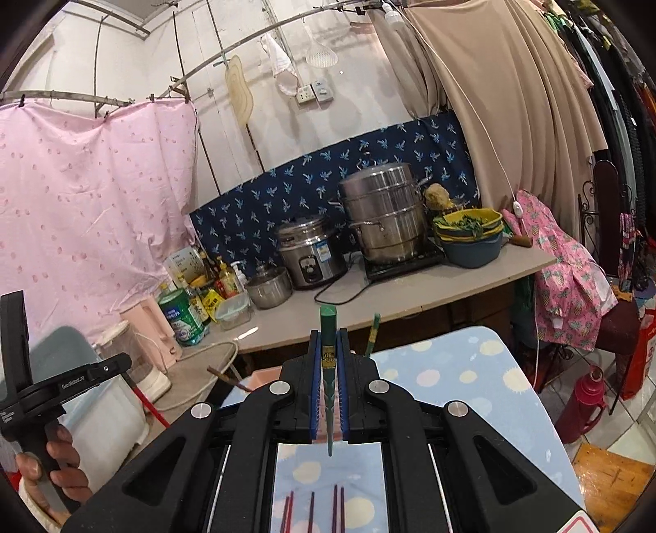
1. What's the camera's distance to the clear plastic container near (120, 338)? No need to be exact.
0.52 metres
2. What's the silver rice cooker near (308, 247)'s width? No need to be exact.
0.22 metres
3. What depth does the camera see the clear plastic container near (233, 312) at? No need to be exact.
0.88 metres
